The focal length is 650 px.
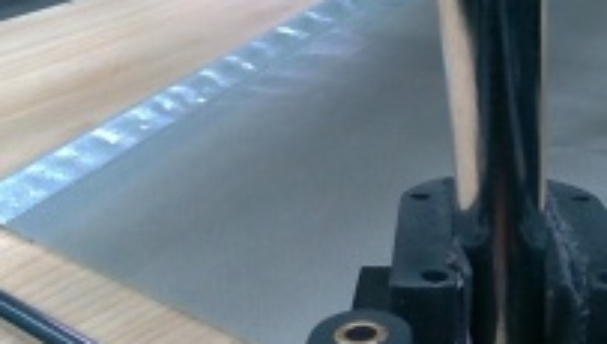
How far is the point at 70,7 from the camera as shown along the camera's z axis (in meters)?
0.563

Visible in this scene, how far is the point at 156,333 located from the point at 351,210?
0.083m

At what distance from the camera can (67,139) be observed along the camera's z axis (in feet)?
1.185

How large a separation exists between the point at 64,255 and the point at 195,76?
154 millimetres

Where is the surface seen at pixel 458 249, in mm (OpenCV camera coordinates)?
(20, 10, 82)

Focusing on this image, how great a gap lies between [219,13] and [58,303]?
0.295m

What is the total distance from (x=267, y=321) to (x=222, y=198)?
0.079 metres

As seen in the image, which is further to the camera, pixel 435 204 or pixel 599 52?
pixel 599 52

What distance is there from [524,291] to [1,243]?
25.6cm

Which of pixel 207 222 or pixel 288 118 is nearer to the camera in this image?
pixel 207 222

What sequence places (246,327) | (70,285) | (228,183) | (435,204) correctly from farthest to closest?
(228,183) > (70,285) > (246,327) > (435,204)

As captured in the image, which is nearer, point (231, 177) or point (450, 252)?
point (450, 252)

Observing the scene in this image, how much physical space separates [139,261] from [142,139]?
4.01 inches

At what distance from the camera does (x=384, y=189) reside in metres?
0.263

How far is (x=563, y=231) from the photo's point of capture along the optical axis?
8.6 centimetres

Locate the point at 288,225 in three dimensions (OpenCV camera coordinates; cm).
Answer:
(-0.5, 2.1, 25.6)

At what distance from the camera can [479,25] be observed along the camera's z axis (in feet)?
0.232

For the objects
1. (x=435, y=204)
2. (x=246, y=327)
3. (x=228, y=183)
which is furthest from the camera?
(x=228, y=183)

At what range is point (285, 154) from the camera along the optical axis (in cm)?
30.4

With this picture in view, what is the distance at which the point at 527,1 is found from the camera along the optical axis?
7.0cm

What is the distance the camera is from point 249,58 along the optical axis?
0.406m

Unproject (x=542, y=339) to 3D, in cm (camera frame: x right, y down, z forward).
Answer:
(3.2, 2.2, 8.2)

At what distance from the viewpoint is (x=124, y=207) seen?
291 millimetres
